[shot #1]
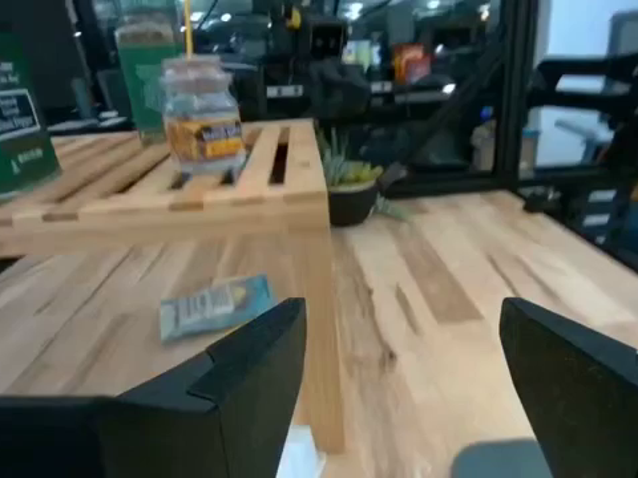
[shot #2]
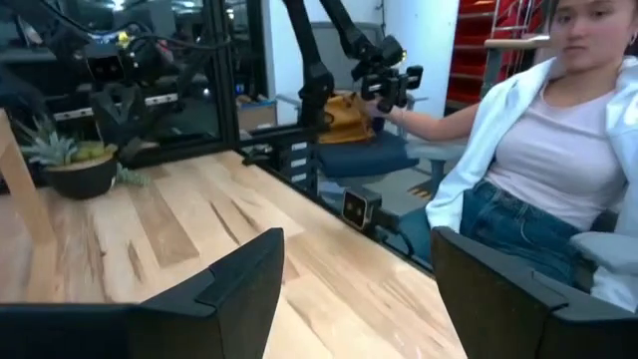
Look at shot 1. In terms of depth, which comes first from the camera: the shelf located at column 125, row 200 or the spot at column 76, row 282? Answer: shelf located at column 125, row 200
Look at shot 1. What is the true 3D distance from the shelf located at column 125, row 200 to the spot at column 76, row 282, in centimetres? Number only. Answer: 36.3
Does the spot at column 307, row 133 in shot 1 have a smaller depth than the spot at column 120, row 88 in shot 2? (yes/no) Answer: yes
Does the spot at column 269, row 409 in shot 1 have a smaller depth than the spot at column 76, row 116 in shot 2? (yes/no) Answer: yes
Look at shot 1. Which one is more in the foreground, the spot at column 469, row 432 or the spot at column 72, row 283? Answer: spot at column 469, row 432
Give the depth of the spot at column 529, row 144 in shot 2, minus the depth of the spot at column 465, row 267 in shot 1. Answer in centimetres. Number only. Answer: 28.9
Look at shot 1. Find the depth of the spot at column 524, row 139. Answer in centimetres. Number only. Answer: 69.1
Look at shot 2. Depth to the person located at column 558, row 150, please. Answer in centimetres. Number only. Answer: 71.2
